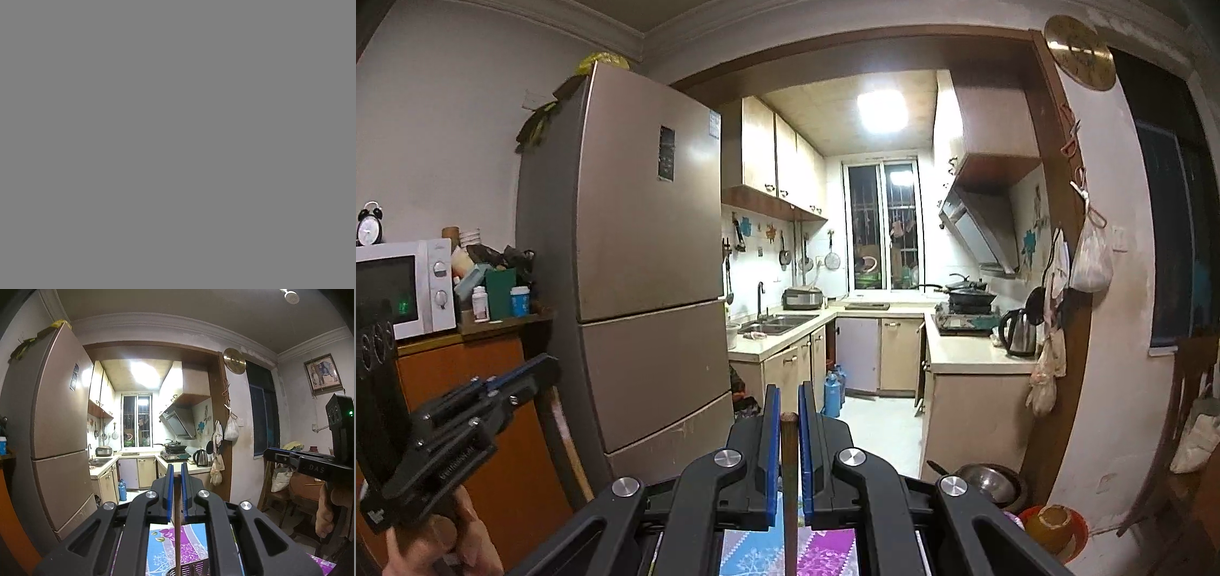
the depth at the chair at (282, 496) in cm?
117
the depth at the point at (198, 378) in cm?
156
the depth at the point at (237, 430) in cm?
129
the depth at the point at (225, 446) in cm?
136
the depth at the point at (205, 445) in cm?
185
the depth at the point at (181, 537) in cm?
49
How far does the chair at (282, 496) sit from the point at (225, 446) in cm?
103
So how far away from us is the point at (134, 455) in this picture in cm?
280
